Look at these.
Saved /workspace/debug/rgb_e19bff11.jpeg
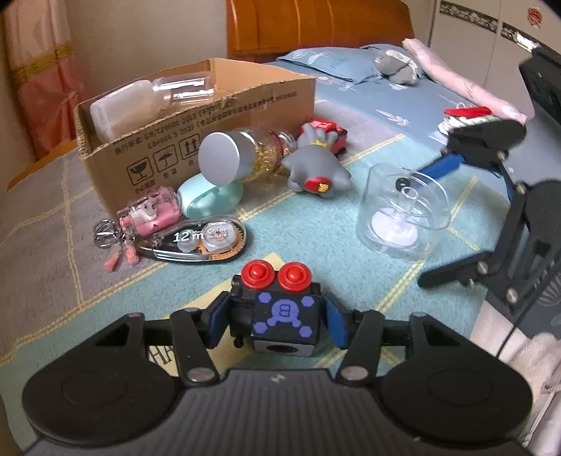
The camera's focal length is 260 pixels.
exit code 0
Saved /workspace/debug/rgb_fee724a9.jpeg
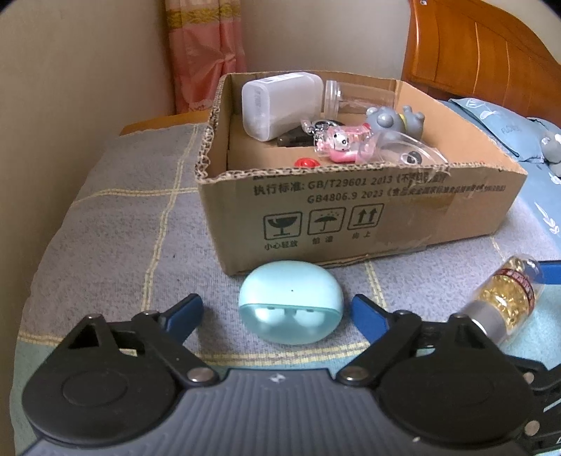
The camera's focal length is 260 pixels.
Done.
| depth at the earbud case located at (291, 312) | 13.2 cm. |
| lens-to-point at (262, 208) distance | 12.6 cm. |
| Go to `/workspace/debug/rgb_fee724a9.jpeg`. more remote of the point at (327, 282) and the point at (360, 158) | The point at (360, 158). |
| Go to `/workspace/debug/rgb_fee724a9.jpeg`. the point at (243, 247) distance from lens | 14.6 cm. |
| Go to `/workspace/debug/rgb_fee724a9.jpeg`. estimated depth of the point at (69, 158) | 27.5 cm. |
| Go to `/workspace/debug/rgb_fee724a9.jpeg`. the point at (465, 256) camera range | 18.0 cm. |
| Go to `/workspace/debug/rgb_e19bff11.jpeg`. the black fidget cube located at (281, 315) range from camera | 12.7 cm. |
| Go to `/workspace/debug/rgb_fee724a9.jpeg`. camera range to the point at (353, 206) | 13.5 cm. |
